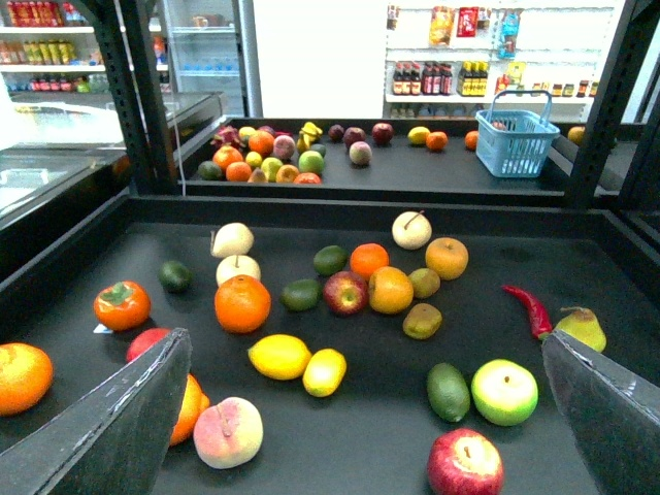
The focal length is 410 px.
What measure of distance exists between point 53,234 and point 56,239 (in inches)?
0.66

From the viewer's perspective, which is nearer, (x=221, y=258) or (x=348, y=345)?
(x=348, y=345)

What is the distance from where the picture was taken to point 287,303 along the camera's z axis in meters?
0.765

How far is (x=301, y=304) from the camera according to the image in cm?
75.9

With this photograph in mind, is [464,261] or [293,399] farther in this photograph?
[464,261]

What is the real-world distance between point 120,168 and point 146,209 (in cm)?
15.6

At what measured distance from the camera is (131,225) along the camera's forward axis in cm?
108.4

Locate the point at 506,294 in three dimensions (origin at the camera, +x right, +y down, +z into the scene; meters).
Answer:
(0.358, 0.085, 0.829)

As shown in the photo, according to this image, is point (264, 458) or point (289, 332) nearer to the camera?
point (264, 458)

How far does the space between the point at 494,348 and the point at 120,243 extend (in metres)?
0.871

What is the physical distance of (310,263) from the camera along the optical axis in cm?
94.5

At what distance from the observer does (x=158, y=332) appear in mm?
614

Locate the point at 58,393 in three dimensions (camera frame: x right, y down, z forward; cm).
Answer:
(-40.9, 21.2, 61.2)

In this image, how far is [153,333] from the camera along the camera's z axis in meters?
0.610

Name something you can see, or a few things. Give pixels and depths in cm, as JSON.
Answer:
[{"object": "orange", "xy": [242, 303], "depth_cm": 68.8}, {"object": "peach", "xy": [228, 431], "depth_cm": 49.3}, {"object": "shelf", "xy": [382, 418], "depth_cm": 57.5}, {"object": "smaller long yellow fruit", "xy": [325, 372], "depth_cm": 59.1}]

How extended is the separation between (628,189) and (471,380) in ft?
2.960

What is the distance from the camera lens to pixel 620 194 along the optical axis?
119.1 centimetres

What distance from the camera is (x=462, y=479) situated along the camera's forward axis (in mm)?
445
